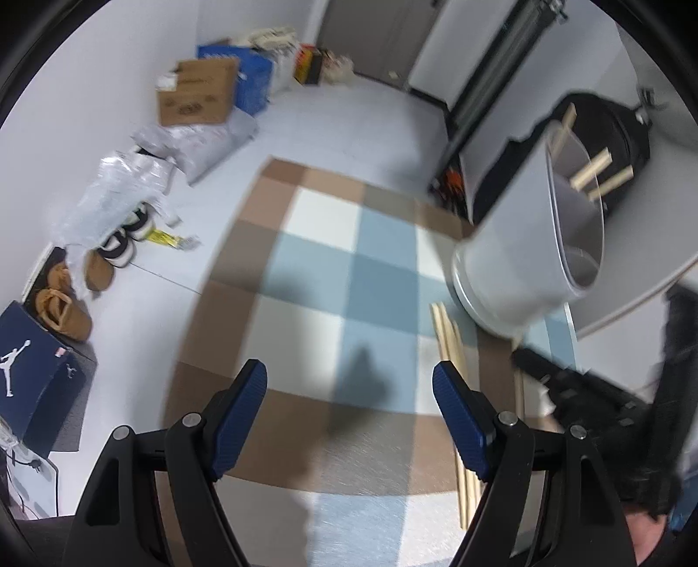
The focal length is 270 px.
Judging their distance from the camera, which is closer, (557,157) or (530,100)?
(557,157)

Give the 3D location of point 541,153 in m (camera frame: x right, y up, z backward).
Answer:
(0.134, 0.100, -0.130)

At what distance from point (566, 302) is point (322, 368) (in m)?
0.19

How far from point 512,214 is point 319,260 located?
156 mm

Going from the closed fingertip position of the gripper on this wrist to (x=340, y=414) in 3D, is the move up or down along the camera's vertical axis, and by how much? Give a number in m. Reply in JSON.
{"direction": "down", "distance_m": 0.040}

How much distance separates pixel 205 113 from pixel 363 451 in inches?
39.52

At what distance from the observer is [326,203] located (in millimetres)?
245

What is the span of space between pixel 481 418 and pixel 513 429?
1.2cm

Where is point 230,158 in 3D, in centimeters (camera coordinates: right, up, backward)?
(-42.5, 50.5, -81.4)

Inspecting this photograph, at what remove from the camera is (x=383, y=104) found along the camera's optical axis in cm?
142.4

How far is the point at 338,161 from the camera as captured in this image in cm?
96.3

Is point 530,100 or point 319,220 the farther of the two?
point 530,100

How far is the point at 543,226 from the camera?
139 millimetres

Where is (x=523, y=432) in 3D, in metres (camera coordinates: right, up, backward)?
(0.052, -0.040, -0.060)

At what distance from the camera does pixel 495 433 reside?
63 millimetres

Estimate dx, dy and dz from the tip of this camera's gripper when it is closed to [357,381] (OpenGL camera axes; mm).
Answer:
(6, -22, -45)

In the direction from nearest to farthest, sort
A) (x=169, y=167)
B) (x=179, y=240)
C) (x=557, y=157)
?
(x=557, y=157) → (x=179, y=240) → (x=169, y=167)

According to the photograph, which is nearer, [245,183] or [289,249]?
[289,249]

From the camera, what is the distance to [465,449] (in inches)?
2.75

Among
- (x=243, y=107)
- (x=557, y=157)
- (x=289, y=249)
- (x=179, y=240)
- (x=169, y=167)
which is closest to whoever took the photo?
(x=557, y=157)

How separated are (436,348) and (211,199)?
30.85 inches

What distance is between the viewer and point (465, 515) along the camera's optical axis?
142 mm

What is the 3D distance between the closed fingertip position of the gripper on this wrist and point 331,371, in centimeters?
4.7

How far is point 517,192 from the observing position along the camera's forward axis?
6.37 inches

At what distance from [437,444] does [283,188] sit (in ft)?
0.84

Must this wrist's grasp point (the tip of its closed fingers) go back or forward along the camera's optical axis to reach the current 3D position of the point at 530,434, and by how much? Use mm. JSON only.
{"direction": "back", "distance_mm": 72}

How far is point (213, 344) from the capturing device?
0.515 feet
